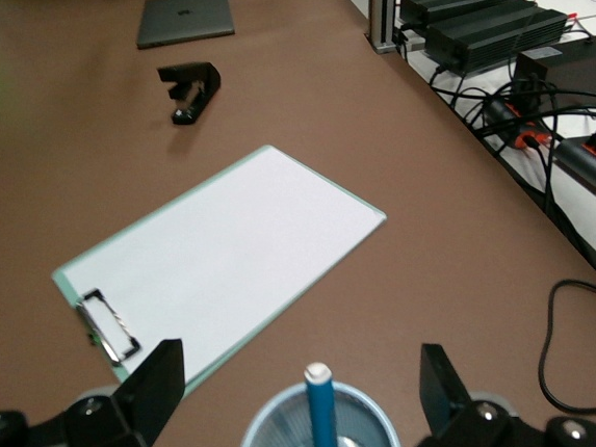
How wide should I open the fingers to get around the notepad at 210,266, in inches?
11.7 inches

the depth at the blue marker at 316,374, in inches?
8.8 inches

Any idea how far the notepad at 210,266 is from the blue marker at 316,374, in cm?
24.2 centimeters

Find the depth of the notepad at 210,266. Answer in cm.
43.1 centimeters

